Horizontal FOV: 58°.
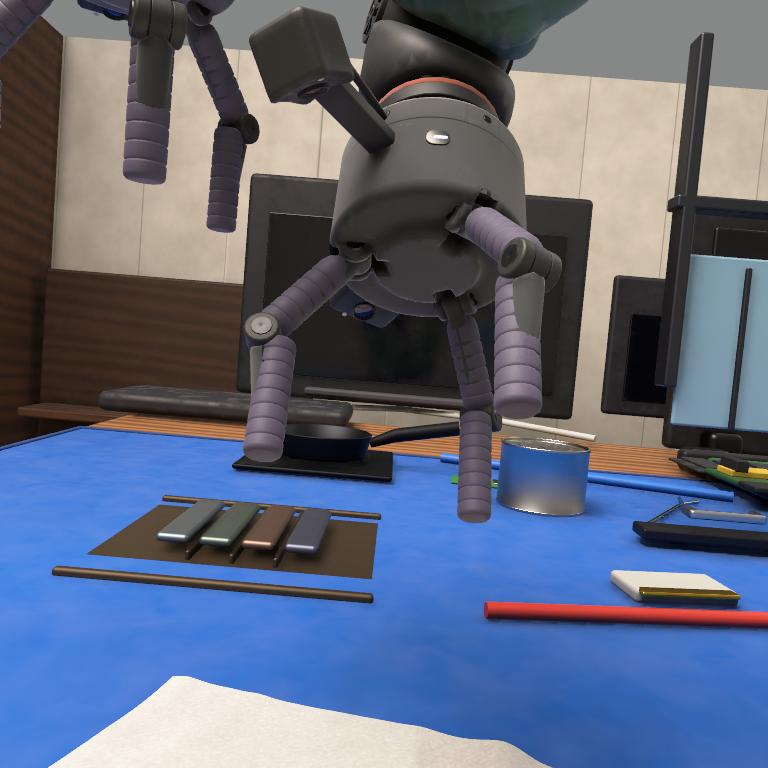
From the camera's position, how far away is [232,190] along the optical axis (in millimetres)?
326

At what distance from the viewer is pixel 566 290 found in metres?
1.799

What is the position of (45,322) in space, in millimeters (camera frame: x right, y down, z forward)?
(-1135, -206, 2310)

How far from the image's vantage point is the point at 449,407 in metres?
1.825

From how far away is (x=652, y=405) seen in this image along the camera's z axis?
6.175 feet

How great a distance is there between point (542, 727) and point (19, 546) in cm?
43.8

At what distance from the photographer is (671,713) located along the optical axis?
0.383 m

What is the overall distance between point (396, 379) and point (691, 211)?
3.797ft

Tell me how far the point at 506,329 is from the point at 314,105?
236.6 centimetres

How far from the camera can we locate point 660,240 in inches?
93.15

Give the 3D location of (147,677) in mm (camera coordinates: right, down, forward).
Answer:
(-129, 160, 375)

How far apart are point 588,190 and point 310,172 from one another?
0.957 metres

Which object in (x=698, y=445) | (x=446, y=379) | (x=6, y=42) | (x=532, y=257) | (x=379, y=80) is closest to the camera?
(x=532, y=257)

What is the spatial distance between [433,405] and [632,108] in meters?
1.383

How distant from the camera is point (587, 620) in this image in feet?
1.642

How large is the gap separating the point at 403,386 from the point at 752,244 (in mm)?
865

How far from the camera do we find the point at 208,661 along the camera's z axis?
398mm

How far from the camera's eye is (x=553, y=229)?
5.874 ft

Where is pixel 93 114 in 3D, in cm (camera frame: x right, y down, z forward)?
(-100.3, -93.1, 237.9)

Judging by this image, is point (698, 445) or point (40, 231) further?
point (40, 231)

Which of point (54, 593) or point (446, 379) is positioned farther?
point (446, 379)

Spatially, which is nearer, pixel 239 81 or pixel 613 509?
pixel 613 509

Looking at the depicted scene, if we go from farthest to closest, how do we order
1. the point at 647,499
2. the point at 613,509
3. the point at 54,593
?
the point at 647,499 > the point at 613,509 > the point at 54,593
